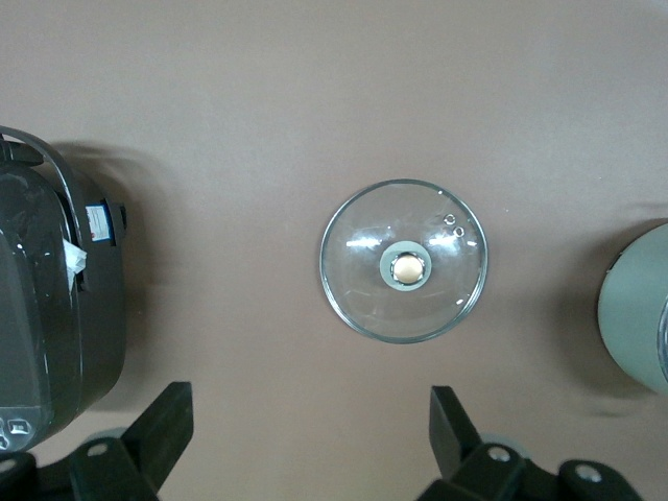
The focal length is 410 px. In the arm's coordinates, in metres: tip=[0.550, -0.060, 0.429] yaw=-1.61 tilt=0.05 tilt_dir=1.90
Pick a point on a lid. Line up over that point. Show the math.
Lid: pixel (404, 249)
Where the gripper would land: (345, 265)
Gap right in the image ≈ 0.081 m
Gap up in the image ≈ 0.027 m
Image right, in the arm's axes = (cos(yaw), sin(yaw)) = (cos(-1.61), sin(-1.61)) = (-0.039, -0.999)
Image up, in the arm's axes = (-sin(yaw), cos(yaw)) = (0.999, -0.039)
Move = gap right × image right + gap up × image up = 0.081 × (-0.039, -0.999) + 0.027 × (0.999, -0.039) = (0.024, -0.082) m
New position = tip + move = (0.550, -0.060) + (0.024, -0.082) = (0.574, -0.142) m
Length of the move = √(0.024² + (-0.082)²) = 0.085 m
Lined up already (within 0.02 m)? 0.085 ≥ 0.02, so no
